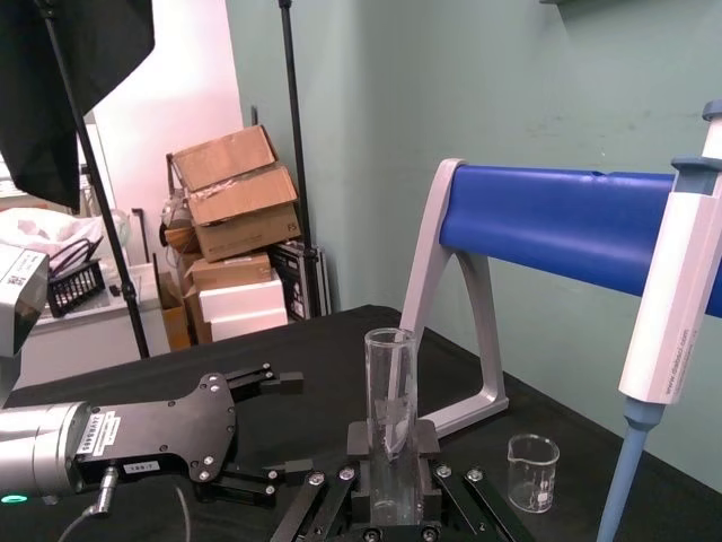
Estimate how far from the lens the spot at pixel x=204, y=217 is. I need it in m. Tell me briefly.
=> Roughly 1.663 meters from the viewpoint.
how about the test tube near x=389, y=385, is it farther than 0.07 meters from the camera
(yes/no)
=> Yes
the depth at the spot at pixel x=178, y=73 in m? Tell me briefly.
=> Approximately 2.323 meters.
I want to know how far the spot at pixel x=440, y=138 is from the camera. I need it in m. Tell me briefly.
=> Close to 1.018 meters.
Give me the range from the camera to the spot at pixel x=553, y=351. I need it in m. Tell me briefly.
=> The camera is 0.836 meters from the spot at pixel x=553, y=351.
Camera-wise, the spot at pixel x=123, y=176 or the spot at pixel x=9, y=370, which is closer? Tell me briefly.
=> The closer one is the spot at pixel x=9, y=370.
